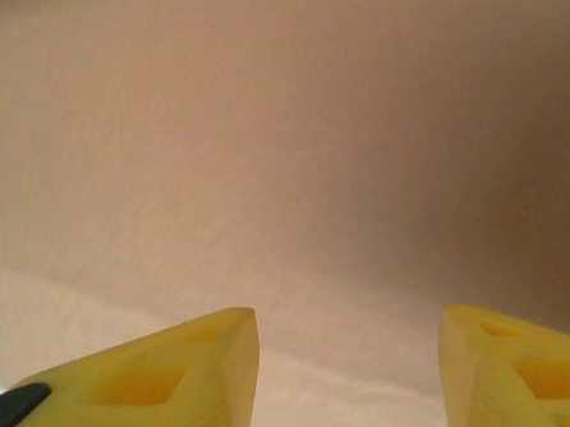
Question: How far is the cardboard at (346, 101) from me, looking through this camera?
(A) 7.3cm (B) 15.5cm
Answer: (B)

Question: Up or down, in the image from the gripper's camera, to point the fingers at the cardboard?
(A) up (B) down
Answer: (A)

